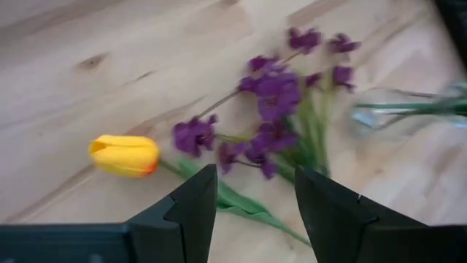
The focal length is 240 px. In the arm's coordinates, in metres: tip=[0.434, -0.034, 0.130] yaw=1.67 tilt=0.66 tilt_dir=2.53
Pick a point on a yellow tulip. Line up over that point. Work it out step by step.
Yellow tulip: at (125, 155)
Where the gripper would land: (188, 170)
Offset right in the picture ≈ -0.054 m
Offset up in the picture ≈ 0.012 m
Picture right, in the arm's axes = (cos(yaw), sin(yaw)) = (cos(1.67), sin(1.67)) = (-0.099, 0.995)
Picture up, in the arm's axes = (-sin(yaw), cos(yaw)) = (-0.995, -0.099)
Move = offset right × picture right + offset up × picture up = -0.054 × (-0.099, 0.995) + 0.012 × (-0.995, -0.099) = (-0.007, -0.055) m
Target = tip + move = (0.434, -0.034) + (-0.007, -0.055) = (0.427, -0.089) m
Length of the move = √((-0.007)² + (-0.055)²) = 0.055 m
Lined up to begin with (within 0.02 m)? 0.055 ≥ 0.02, so no
